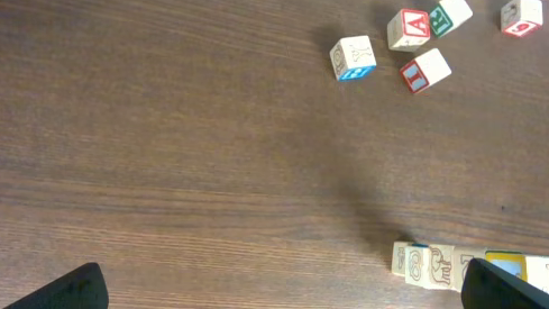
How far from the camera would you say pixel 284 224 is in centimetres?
32.4

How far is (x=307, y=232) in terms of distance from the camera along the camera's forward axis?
1.073ft

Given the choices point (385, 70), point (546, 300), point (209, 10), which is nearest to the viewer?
point (546, 300)

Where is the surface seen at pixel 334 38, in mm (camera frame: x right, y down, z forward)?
(61, -119, 372)

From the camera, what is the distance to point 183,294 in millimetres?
297

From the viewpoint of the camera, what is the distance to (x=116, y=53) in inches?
12.73

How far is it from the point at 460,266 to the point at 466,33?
0.941 feet

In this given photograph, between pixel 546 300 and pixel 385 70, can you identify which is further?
pixel 385 70

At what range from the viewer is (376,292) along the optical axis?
0.329 metres

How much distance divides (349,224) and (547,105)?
292 millimetres

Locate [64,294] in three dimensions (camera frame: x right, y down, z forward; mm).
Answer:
(-45, 30, 80)

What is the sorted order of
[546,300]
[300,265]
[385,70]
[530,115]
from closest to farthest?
[546,300] < [300,265] < [385,70] < [530,115]

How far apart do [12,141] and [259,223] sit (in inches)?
8.21

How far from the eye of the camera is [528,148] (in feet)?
1.302

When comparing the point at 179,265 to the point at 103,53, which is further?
the point at 103,53

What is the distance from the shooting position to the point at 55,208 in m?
0.290

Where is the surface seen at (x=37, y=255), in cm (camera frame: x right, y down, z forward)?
(-18.0, 7.7, 28.1)

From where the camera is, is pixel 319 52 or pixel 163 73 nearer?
pixel 163 73

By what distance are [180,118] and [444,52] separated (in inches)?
11.58

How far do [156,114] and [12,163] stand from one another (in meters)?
0.115

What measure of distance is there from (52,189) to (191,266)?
0.412 feet

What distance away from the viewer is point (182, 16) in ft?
1.126

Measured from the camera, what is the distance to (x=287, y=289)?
0.314 metres
